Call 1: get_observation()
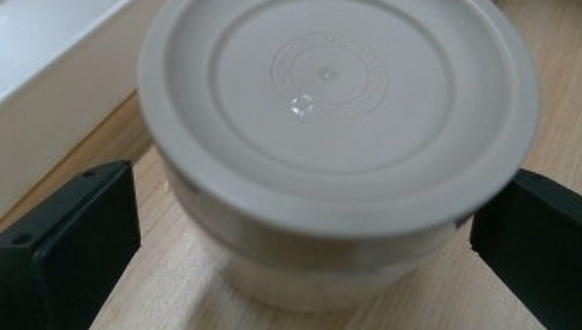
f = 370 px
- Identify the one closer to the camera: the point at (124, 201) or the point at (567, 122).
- the point at (124, 201)
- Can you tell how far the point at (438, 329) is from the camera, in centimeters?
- 13.2 centimeters
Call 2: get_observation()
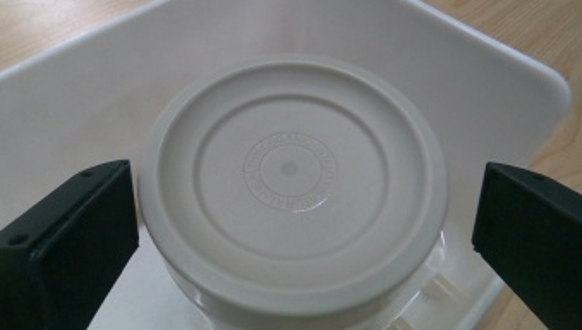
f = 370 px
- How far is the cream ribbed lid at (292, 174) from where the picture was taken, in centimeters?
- 9.8 centimeters
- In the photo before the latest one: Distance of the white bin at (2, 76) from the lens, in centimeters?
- 17.9 centimeters
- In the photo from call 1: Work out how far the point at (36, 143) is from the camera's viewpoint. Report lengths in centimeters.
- 13.0 centimeters
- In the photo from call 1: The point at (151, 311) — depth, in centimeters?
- 13.1 centimeters
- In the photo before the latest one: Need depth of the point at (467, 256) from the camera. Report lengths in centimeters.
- 14.5 centimeters
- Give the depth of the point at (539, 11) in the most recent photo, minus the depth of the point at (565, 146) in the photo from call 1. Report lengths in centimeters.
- 11.8 centimeters
